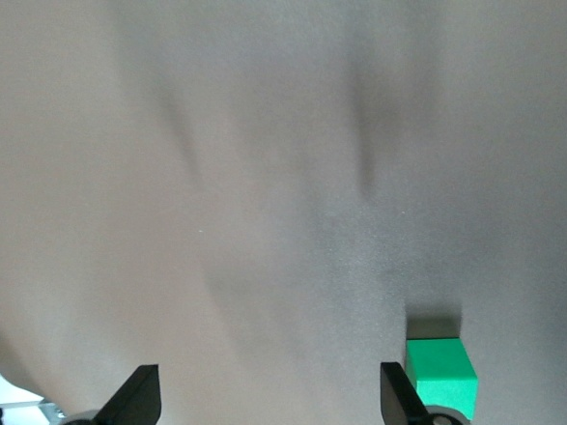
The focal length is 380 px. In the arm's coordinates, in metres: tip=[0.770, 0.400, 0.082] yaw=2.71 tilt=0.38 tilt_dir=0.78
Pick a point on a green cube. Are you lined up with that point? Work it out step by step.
Green cube: pixel (439, 369)
Spot straight below the gripper: (293, 273)
Error right in the picture ~ 0.091 m
Error up in the picture ~ -0.044 m
Picture right, in the arm's axes = (cos(yaw), sin(yaw)) = (cos(2.71), sin(2.71)) = (-0.908, 0.418)
Picture up, in the arm's axes = (-sin(yaw), cos(yaw)) = (-0.418, -0.908)
Move = error right * picture right + error up * picture up = 0.091 * (-0.908, 0.418) + (-0.044) * (-0.418, -0.908) = (-0.064, 0.078) m
Target = tip + move = (0.770, 0.400) + (-0.064, 0.078) = (0.706, 0.478) m
Length of the move = sqrt((-0.064)**2 + 0.078**2) = 0.101 m
Lined up (within 0.02 m)? 0.101 >= 0.02, so no
